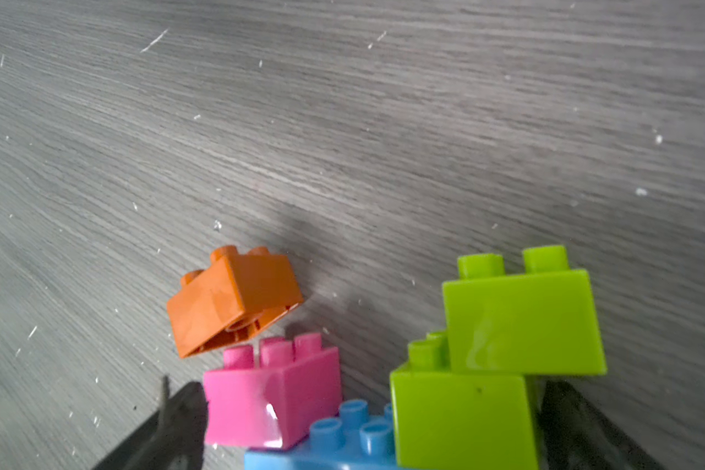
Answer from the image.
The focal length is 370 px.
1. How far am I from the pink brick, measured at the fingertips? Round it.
4 centimetres
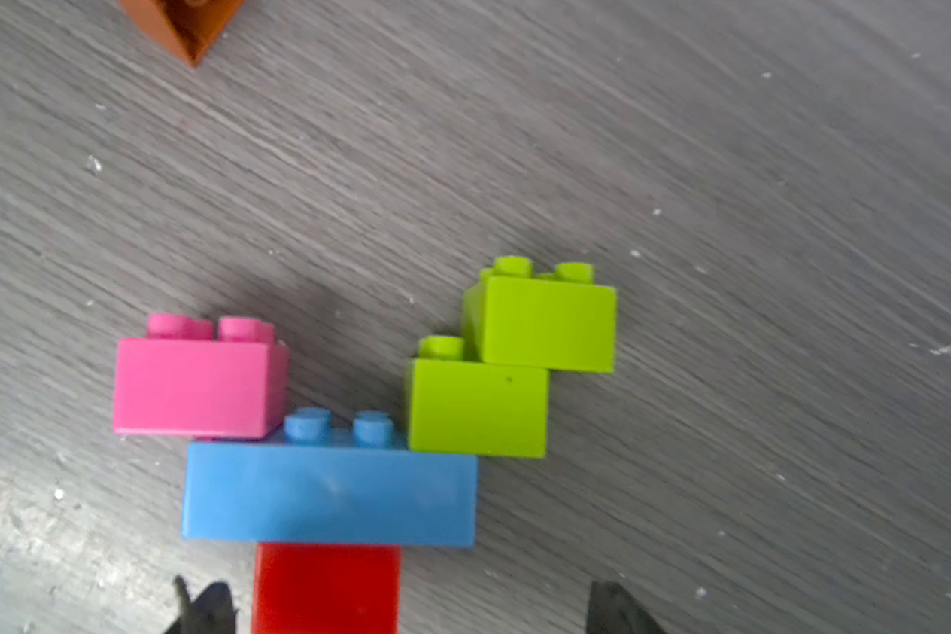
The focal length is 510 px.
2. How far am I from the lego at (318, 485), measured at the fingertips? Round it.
3 centimetres
